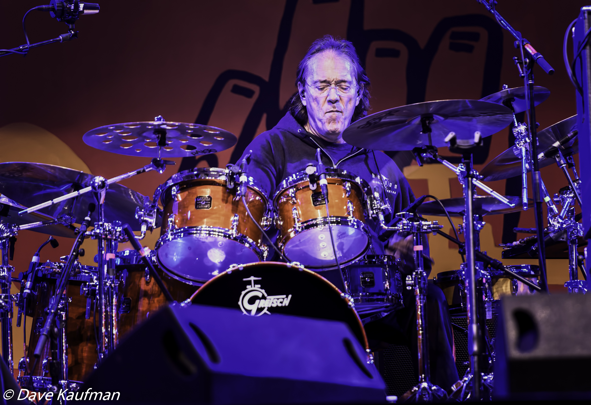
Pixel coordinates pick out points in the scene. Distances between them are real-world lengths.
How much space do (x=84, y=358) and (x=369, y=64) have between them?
167 inches

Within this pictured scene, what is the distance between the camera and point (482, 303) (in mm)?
5273

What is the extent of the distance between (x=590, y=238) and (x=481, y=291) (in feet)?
5.25

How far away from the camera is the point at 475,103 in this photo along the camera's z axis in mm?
5305

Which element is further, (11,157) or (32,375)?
(11,157)

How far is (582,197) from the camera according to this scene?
437 cm

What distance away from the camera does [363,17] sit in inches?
389

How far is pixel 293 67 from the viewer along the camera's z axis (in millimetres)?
9836

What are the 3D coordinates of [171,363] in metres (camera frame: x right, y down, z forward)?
(-0.23, 0.29, 2.10)

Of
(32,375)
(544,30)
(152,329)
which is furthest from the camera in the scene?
(544,30)

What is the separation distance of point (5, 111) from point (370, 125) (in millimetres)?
5006

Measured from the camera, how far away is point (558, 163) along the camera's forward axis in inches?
280

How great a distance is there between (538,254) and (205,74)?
18.9 ft

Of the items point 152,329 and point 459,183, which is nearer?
point 152,329

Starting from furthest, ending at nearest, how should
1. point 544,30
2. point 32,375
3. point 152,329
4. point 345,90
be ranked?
point 544,30
point 345,90
point 32,375
point 152,329

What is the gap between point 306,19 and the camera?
9.90 m

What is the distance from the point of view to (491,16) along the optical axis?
384 inches

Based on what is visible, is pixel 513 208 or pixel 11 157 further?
pixel 11 157

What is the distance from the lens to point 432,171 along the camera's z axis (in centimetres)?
948

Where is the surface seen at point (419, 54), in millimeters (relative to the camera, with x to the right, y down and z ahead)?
(1050, -1262, 9734)

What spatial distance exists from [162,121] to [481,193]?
4119 mm

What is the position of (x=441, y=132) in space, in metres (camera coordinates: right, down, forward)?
(0.75, -0.36, 5.93)

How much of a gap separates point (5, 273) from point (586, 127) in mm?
3813
